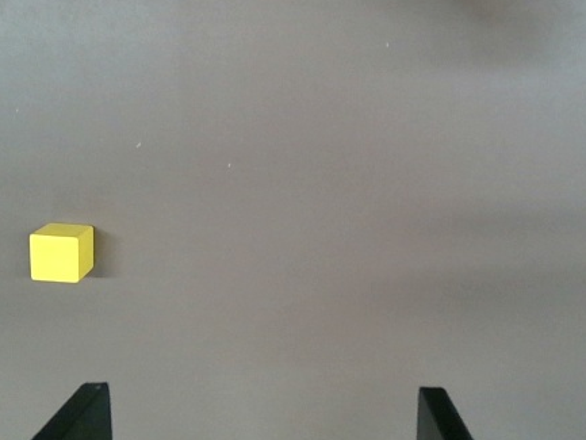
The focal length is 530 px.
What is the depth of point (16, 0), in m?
0.525
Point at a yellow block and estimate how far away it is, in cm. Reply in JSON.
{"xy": [61, 247], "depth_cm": 53.6}
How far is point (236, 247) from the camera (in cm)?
59.3
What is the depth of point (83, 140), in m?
0.560
